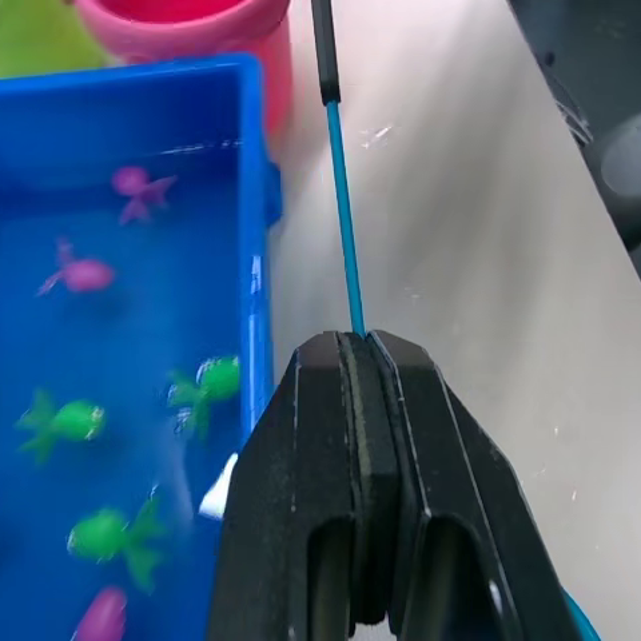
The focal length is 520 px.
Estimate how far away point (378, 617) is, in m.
0.064
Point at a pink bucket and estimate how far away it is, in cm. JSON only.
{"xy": [138, 30], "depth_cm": 24.7}
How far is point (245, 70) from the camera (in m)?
0.238
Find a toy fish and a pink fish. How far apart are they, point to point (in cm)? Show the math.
Toy fish: pixel (79, 421), depth ≈ 22.6 cm
Pink fish: pixel (128, 180), depth ≈ 27.5 cm
Offset across the image ≈ 11.7 cm
Depth offset = 27.5 − 22.6 = 4.9 cm
Straight-line distance = √(offset across the image² + depth offset²) = √(11.7² + 4.9²) = 12.7 cm
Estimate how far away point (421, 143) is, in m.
0.347
